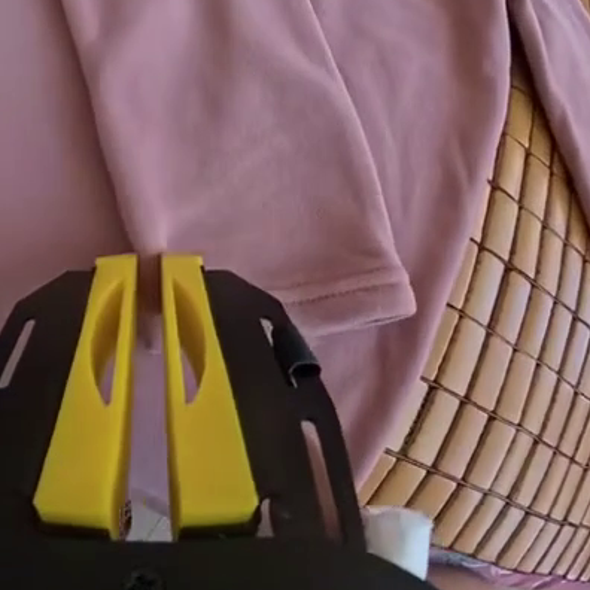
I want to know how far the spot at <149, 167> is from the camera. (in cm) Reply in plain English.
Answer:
The scene depth at the spot at <149, 167> is 16.8 cm.
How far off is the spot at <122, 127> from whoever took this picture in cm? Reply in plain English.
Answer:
Seen from the camera, the spot at <122, 127> lies at a depth of 16.4 cm.
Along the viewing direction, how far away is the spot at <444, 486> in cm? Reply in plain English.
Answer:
The distance from the camera to the spot at <444, 486> is 22.7 cm.
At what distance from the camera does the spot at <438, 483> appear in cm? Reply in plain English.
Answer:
From where the picture was taken, the spot at <438, 483> is about 22.6 cm away.
